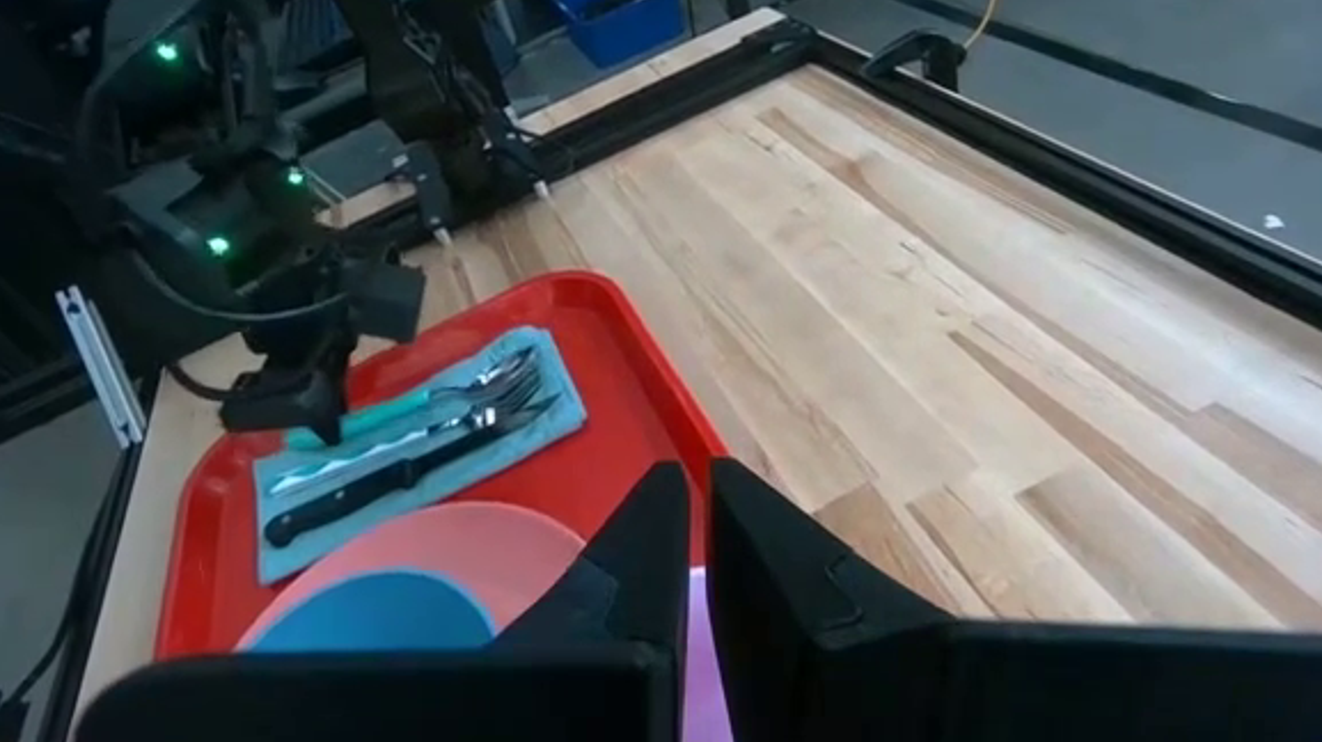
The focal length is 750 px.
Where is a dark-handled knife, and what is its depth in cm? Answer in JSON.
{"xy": [392, 477], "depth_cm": 49.6}
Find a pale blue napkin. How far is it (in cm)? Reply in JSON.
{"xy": [280, 562], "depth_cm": 48.1}
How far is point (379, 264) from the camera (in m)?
0.48
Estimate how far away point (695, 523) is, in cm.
8.8
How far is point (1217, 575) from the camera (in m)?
0.32
